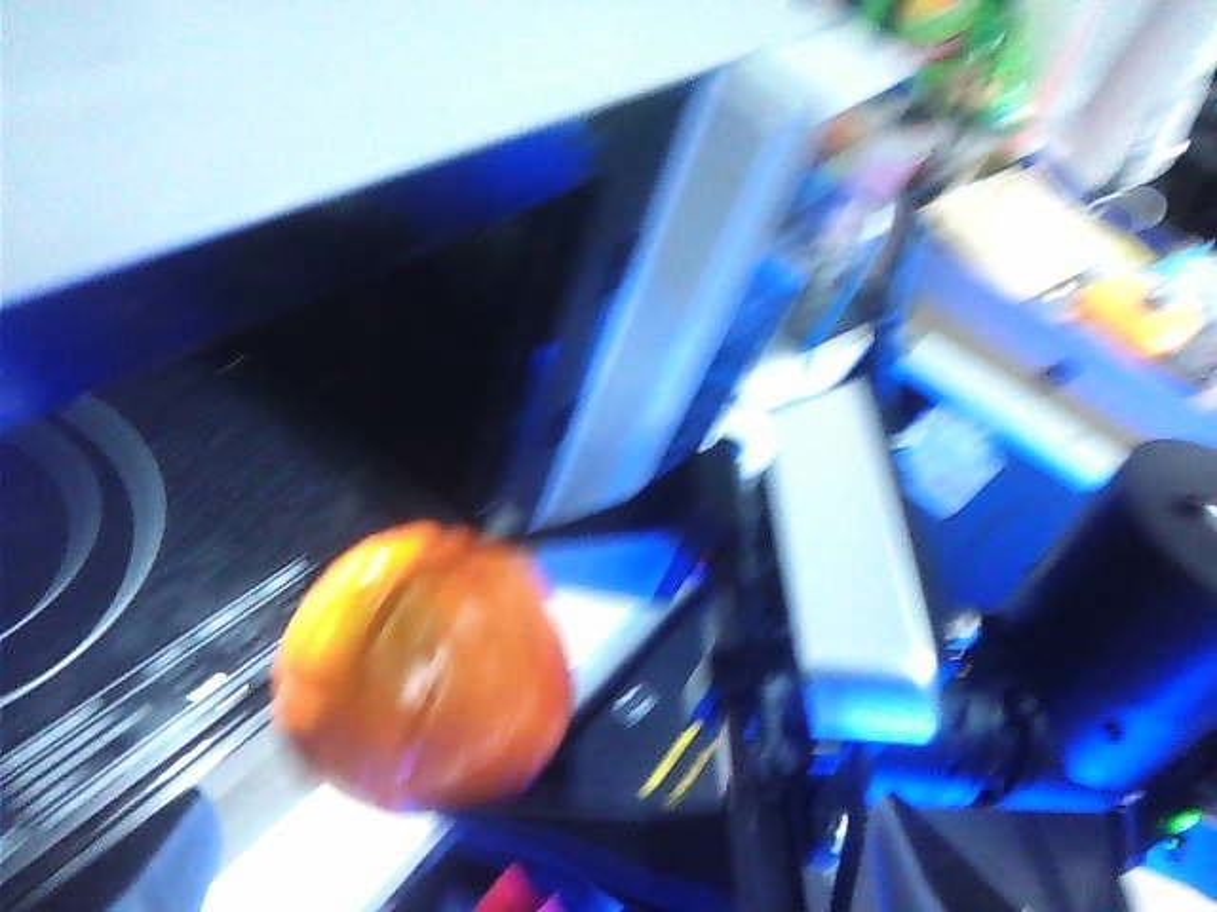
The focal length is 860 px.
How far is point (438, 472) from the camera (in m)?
0.363
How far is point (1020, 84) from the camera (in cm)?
82.6
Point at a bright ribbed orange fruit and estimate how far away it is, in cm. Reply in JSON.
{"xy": [421, 679], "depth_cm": 19.9}
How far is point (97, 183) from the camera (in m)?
0.126
